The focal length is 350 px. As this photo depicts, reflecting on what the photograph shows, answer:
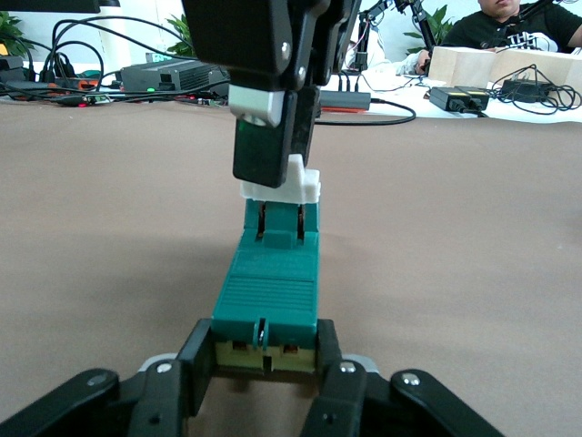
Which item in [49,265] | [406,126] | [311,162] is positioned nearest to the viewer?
[49,265]

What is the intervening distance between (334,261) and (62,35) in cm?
81.8

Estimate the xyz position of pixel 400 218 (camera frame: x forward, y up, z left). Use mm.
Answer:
(276, 3, -84)

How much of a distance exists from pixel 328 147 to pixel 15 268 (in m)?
0.331

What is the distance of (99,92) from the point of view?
67.4 centimetres

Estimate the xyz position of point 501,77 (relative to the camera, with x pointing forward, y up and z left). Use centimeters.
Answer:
(89.2, 36.9, -53.1)

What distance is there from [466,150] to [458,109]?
11.62 inches

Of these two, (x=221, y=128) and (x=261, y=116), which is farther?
(x=221, y=128)

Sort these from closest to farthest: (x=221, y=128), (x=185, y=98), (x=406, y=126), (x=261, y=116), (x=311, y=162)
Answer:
(x=261, y=116), (x=311, y=162), (x=221, y=128), (x=406, y=126), (x=185, y=98)

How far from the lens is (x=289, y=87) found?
0.142m

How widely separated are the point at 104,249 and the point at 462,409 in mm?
220

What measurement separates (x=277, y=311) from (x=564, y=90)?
848mm

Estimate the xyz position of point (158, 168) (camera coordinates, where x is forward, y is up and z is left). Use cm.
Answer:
(35.9, 5.5, 13.8)

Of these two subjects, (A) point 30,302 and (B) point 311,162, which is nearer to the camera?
(A) point 30,302

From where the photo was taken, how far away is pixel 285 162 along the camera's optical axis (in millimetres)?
161

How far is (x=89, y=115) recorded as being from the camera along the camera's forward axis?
0.561 meters

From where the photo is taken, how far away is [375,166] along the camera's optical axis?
38.0 cm

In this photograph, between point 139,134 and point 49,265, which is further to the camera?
point 139,134

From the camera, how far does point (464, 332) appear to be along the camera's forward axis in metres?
0.174

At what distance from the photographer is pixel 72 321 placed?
17.5cm

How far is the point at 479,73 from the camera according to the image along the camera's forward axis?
0.902m

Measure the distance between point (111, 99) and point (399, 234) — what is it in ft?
2.012

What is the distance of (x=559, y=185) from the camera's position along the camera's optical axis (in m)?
0.343
